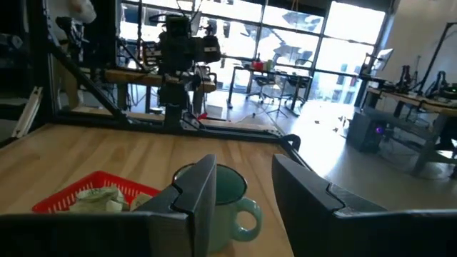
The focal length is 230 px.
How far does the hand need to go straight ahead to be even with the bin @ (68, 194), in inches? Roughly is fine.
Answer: 7 in
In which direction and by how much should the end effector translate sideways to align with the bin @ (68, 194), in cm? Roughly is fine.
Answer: left by 24 cm
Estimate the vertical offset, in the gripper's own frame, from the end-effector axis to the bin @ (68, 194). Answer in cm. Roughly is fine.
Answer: down by 15 cm
